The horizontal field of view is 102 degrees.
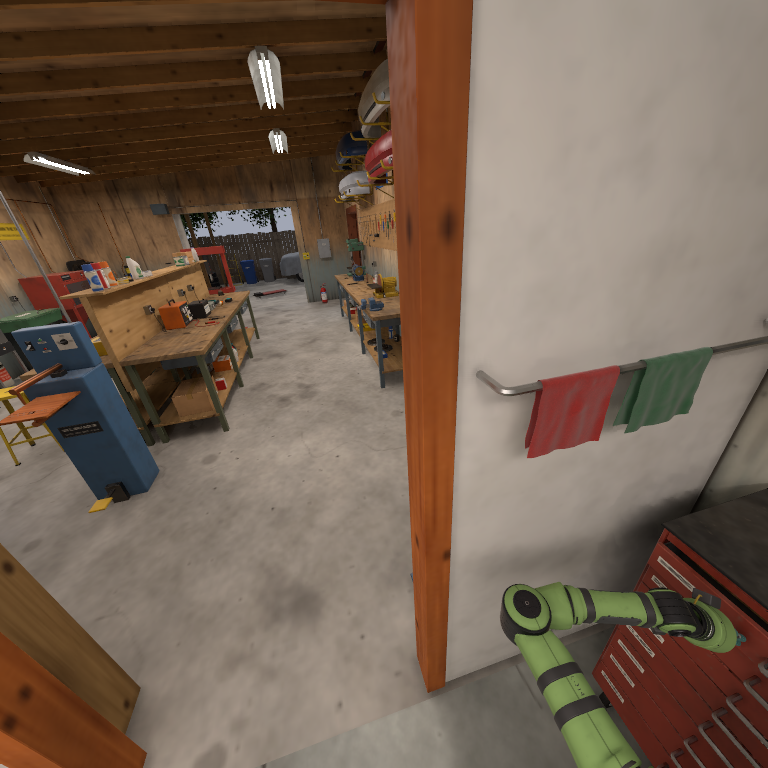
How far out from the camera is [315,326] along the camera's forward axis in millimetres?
6347

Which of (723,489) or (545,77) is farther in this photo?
(723,489)

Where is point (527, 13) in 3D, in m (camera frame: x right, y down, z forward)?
(0.198, -0.512, 0.428)

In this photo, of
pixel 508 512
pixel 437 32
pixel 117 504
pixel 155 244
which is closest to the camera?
pixel 437 32

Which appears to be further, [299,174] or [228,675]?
[299,174]

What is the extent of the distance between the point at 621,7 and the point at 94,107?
5211 millimetres

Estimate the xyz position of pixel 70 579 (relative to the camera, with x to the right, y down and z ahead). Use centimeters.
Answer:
(-187.2, 116.7, 185.2)

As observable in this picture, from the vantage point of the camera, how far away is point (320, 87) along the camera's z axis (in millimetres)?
3788

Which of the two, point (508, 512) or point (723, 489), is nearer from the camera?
point (508, 512)

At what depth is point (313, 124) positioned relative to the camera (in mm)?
4875

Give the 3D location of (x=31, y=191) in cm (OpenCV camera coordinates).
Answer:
(-669.8, -365.8, 589.3)

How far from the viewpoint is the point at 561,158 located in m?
0.52

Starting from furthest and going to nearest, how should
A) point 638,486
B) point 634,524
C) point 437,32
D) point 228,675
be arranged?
point 228,675 > point 634,524 > point 638,486 > point 437,32

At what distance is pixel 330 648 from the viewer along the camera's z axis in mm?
1454

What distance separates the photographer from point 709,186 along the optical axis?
2.018 feet

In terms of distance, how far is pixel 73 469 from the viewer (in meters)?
2.78

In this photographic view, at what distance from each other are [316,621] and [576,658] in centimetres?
119.9

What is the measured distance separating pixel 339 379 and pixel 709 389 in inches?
137.35

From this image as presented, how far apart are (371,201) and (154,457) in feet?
15.40

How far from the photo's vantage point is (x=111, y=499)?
2.22 metres

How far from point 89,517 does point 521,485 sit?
2.98 m

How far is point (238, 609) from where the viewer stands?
1635 mm

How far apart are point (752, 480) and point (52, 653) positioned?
2.36m
